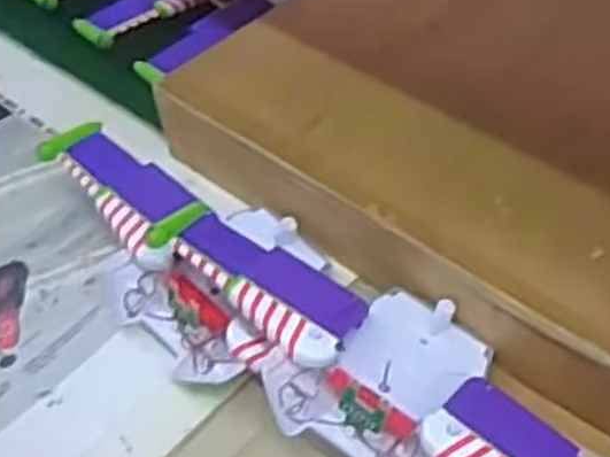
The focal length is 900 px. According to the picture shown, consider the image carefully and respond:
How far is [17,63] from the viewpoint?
722 mm

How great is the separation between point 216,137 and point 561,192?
0.211 m

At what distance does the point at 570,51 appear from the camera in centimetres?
56.2

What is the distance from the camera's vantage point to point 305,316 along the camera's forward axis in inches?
18.07

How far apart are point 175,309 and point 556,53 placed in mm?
285

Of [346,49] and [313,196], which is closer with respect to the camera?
[313,196]

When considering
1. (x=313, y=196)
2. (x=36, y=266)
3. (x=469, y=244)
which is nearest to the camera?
(x=469, y=244)

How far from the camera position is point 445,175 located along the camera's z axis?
1.651ft

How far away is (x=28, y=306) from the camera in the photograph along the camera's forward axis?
0.559 metres

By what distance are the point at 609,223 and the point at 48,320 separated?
326mm

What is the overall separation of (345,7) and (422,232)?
0.217m

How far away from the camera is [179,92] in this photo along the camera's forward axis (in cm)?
57.9

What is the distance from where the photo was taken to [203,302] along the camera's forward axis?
0.512 metres

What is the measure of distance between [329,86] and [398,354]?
0.184m

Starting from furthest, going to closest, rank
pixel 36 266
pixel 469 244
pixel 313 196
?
pixel 36 266, pixel 313 196, pixel 469 244

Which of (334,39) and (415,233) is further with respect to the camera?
(334,39)

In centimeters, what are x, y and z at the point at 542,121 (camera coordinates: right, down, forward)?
(14.1, -6.3, 51.8)

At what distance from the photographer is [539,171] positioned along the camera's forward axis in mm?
493

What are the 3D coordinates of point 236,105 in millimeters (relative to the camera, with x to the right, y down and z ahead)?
(-42, -76, 558)

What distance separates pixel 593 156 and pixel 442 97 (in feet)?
0.334

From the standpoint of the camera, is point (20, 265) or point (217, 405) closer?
point (217, 405)

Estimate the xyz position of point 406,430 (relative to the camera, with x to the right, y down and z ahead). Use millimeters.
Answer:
(50, 98, 441)

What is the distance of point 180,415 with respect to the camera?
493 mm
